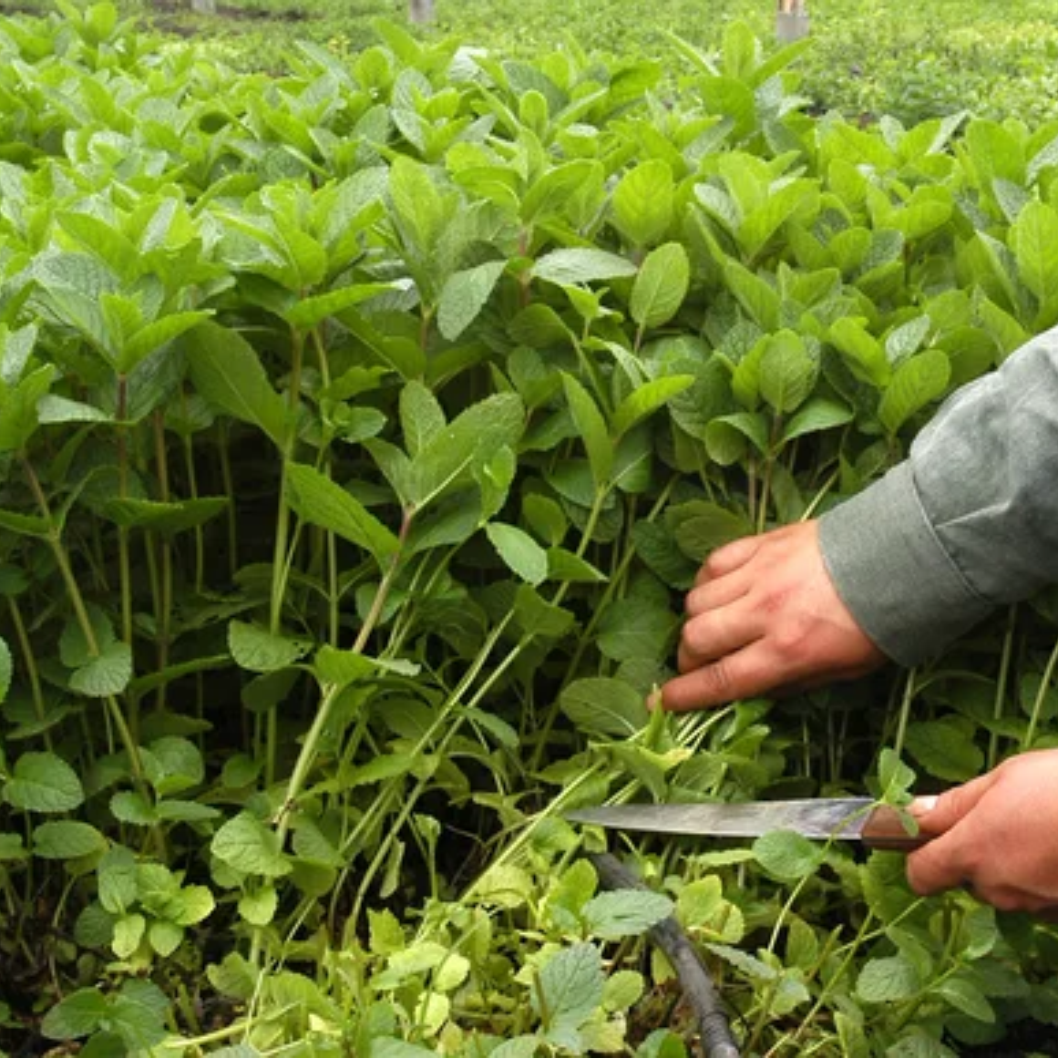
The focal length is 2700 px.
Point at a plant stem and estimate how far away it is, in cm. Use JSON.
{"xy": [337, 687], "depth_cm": 123.9}
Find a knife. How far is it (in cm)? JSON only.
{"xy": [764, 821], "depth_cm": 125.8}
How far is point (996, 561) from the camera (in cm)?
128.9
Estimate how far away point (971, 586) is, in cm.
129.0
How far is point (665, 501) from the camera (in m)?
1.382
